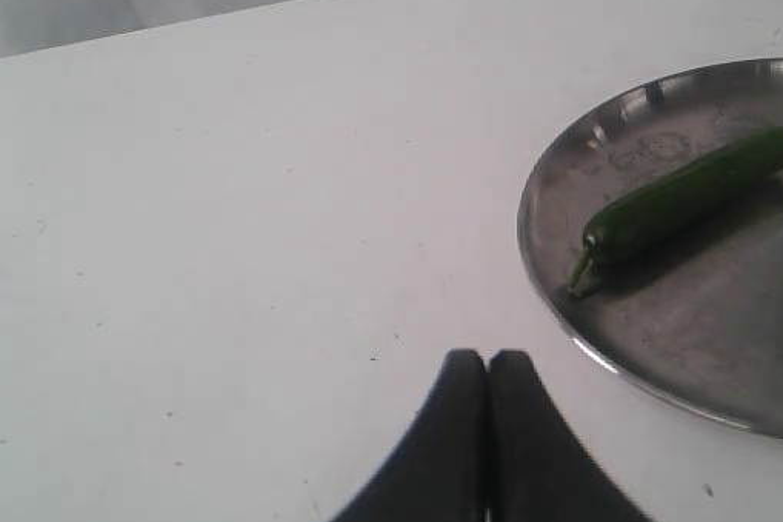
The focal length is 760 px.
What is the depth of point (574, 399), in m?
0.26
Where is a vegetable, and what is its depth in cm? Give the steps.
Pixel: (653, 213)
Edges: (661, 179), (687, 223)
Apparent size = sqrt((687 - 661)**2 + (223 - 179)**2) = 51 px
Real size ~ 2.1 cm
Depth = focal length * real size / apparent size = 760 * 2.1 / 51 = 31.3 cm
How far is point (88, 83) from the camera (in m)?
0.56
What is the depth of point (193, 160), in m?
0.44
